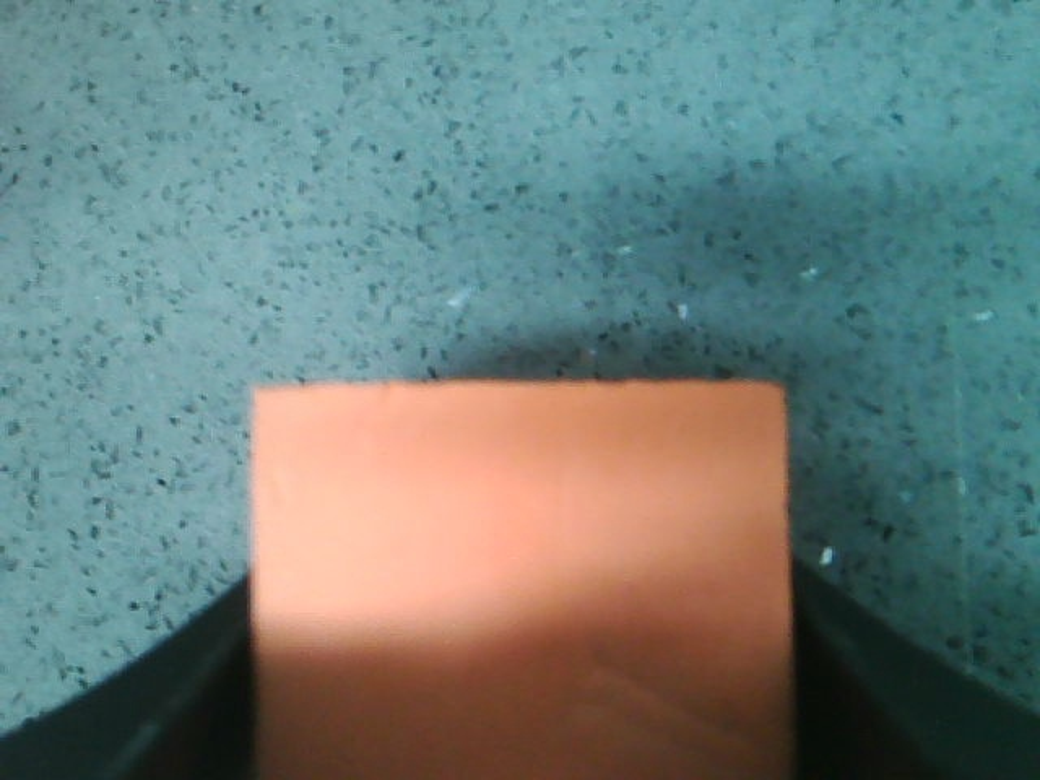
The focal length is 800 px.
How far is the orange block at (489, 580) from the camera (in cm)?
9.0
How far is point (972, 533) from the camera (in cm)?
14.7
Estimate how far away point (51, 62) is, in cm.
17.7
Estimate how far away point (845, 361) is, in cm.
15.4
